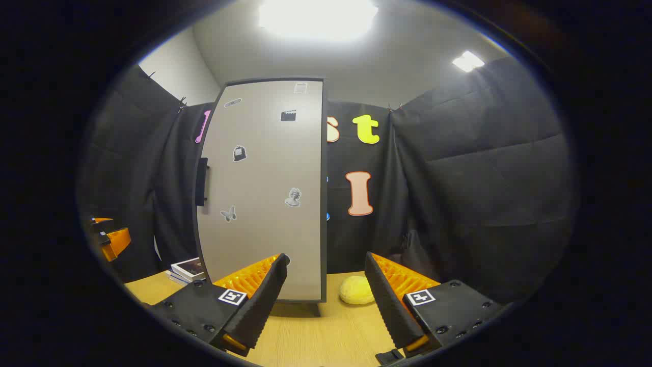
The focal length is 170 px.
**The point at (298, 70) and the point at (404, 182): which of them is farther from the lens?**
point at (298, 70)

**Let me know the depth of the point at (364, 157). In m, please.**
1.074

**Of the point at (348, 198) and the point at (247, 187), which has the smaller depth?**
point at (247, 187)

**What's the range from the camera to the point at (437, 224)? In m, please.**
0.555

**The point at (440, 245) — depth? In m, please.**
0.516

